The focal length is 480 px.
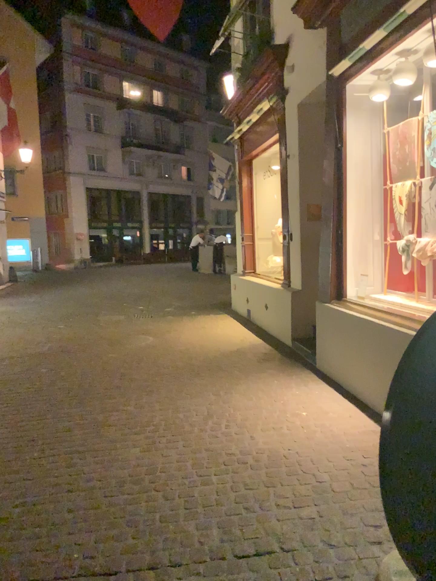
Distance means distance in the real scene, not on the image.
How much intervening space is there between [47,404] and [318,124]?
3789mm

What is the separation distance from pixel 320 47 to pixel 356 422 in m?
3.66

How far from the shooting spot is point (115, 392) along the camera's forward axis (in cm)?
468

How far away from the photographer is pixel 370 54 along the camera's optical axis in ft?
12.7

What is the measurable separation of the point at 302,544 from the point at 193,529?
55 centimetres

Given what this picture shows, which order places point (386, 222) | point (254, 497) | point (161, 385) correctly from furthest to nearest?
point (161, 385) > point (386, 222) > point (254, 497)

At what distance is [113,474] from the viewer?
121 inches

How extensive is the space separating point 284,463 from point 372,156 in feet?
9.51

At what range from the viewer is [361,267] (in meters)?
4.62

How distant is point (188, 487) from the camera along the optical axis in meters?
2.83

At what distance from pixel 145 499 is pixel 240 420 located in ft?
3.92

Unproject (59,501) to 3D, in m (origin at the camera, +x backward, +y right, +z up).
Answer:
(-2.81, -0.92, -1.26)

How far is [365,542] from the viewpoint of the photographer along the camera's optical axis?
7.32ft

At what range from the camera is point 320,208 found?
16.3 ft

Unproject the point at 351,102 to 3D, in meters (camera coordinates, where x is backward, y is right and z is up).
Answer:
(-4.55, 1.27, 1.71)

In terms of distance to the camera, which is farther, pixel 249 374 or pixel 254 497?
pixel 249 374

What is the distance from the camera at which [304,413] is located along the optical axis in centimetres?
381

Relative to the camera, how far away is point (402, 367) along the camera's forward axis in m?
1.36

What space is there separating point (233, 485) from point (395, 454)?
1.63 m

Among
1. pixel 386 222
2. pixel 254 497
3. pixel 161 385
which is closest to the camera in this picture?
pixel 254 497

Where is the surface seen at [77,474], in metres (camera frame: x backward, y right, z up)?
(-3.11, -0.90, -1.22)

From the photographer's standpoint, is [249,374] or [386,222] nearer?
[386,222]
